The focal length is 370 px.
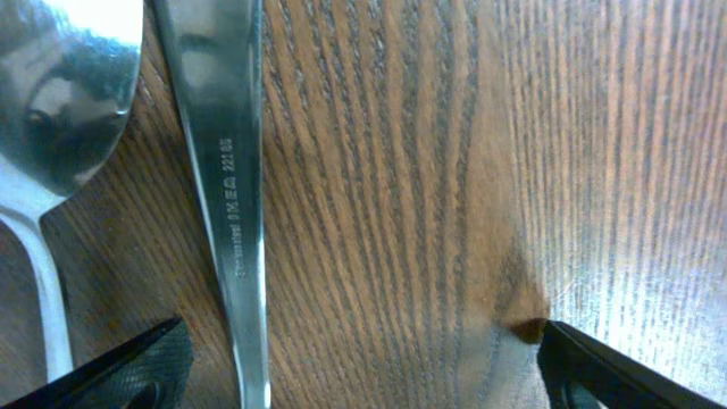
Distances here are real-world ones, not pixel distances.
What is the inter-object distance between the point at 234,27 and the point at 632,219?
0.306ft

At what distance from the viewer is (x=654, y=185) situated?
80mm

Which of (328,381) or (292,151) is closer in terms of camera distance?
(292,151)

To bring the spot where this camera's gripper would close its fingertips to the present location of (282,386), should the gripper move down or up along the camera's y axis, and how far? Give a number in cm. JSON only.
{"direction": "down", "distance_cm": 1.8}

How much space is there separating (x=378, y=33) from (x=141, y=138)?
0.052 metres

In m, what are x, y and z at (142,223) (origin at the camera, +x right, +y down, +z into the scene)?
(-0.049, 0.005, 0.082)

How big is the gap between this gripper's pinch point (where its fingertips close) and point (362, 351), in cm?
0.7

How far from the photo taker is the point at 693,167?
79 millimetres

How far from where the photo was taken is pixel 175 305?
0.092m

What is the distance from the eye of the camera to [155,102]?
0.235ft

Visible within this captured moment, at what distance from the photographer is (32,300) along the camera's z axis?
91 mm

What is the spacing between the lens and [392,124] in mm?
74

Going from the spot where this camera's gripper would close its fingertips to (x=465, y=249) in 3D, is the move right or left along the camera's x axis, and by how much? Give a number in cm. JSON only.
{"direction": "right", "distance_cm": 2.5}

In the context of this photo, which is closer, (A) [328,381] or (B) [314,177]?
(B) [314,177]

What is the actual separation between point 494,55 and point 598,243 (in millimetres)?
52

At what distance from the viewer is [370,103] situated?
0.235ft

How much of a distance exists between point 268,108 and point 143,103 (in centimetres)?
2.5

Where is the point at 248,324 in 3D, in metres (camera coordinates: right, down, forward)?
(-0.029, 0.031, 0.094)

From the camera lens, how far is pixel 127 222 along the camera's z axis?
8.2 centimetres

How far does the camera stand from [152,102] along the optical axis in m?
0.072

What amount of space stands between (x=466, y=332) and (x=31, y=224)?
9.9 centimetres

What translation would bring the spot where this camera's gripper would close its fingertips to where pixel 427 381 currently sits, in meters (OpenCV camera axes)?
(0.019, 0.016, 0.010)

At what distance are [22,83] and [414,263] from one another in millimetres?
82

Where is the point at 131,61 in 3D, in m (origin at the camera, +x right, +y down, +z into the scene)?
(-0.039, -0.024, 0.062)
